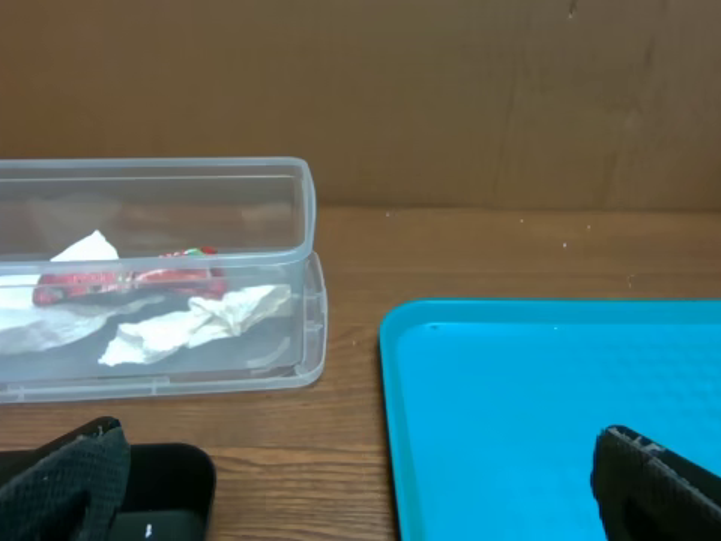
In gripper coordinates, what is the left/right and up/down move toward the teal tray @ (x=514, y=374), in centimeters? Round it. 11 to the right / 15 down
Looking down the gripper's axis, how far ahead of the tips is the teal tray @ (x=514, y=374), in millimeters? 213
